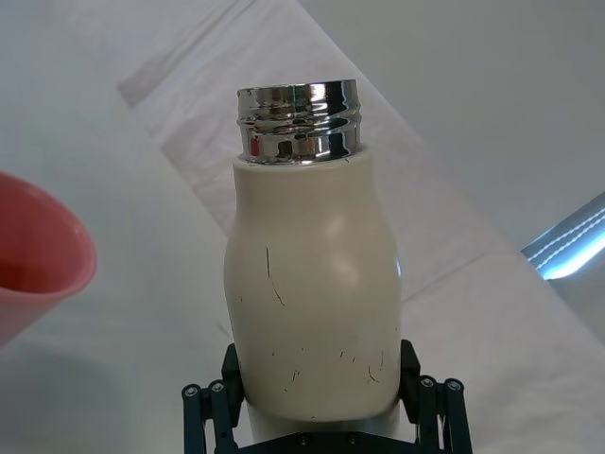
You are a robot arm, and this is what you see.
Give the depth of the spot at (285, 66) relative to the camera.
58.5 centimetres
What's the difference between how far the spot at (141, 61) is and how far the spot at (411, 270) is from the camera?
9.5 centimetres
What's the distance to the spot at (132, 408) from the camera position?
23.2 centimetres
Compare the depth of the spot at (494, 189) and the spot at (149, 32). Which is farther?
the spot at (494, 189)
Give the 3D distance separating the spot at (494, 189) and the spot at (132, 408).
72.0 centimetres
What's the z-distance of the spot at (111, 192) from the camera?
38.3 centimetres
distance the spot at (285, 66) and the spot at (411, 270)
37.0 centimetres
